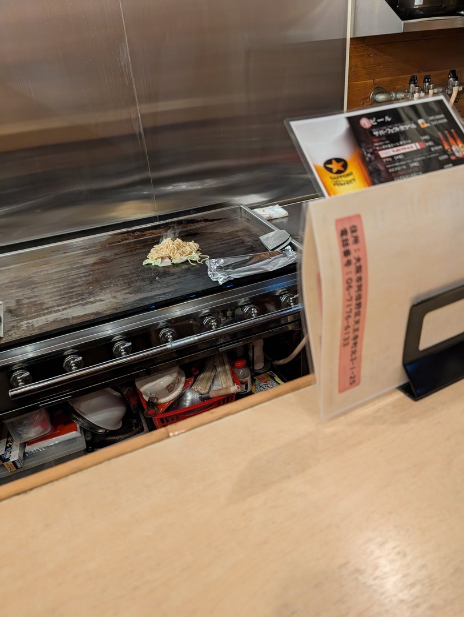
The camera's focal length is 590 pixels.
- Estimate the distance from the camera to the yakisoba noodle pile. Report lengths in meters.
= 1.77
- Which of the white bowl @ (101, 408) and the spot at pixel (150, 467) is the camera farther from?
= white bowl @ (101, 408)
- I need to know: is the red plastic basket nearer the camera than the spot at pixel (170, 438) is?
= No
